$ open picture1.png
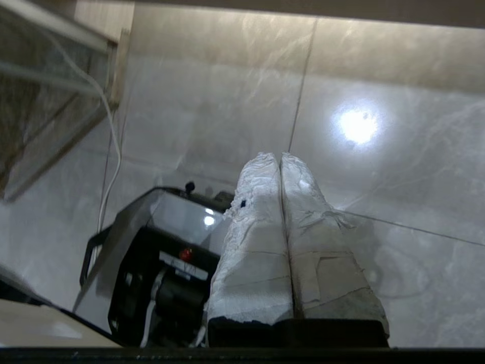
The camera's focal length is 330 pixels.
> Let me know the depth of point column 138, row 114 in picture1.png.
1.046 m
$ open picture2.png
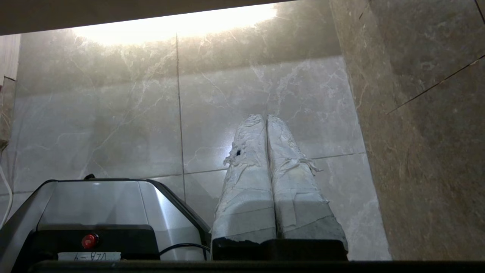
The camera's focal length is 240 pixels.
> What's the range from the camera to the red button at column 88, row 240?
0.479 m
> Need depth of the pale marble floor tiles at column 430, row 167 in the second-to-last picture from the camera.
0.775 m
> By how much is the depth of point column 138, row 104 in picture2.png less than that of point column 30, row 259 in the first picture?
0.414 m
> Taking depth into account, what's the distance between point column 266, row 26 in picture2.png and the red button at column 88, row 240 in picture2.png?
0.822 m
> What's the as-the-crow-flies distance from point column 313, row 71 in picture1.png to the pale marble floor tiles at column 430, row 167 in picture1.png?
0.382 m
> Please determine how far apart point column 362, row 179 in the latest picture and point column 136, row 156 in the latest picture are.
0.707 m
